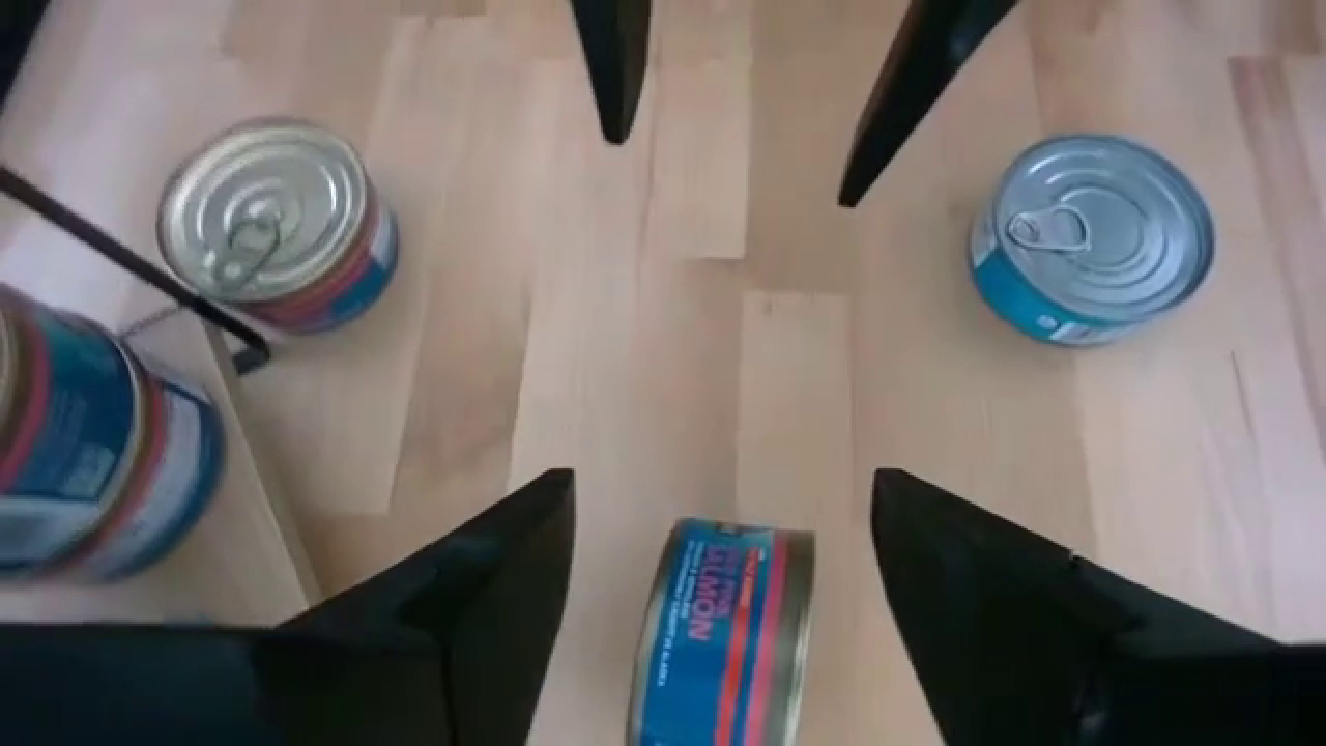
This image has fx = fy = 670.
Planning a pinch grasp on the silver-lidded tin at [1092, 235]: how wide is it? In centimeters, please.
8.2 centimeters
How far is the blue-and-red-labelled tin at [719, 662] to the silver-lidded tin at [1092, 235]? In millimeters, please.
224 millimeters
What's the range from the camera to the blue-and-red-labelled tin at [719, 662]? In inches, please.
7.2 inches
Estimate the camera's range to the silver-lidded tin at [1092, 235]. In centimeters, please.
26.8 centimeters
